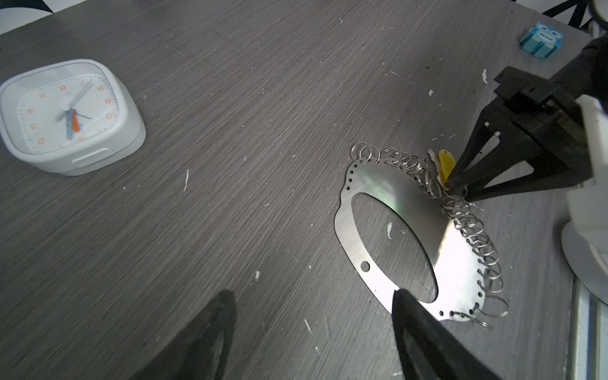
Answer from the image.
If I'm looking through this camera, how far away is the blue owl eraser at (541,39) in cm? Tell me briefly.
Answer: Roughly 36.2cm.
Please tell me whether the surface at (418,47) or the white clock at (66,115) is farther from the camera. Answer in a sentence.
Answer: I'd go with the surface at (418,47).
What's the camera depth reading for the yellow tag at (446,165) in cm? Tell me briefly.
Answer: Estimated at 25.3cm.
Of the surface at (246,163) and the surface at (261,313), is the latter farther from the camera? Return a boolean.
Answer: False
